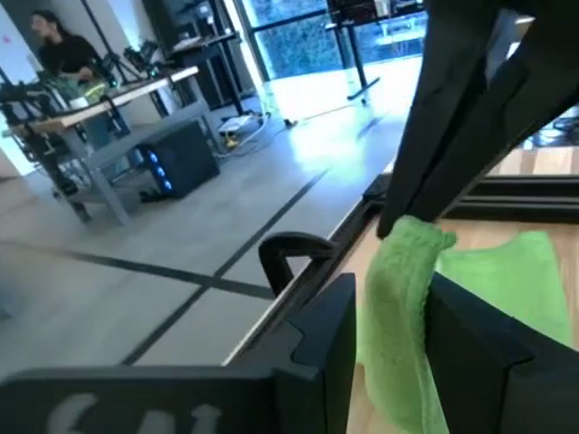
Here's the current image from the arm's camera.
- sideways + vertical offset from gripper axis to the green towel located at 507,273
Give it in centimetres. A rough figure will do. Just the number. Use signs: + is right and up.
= 14, -11
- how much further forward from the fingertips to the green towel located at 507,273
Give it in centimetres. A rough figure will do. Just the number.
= 23
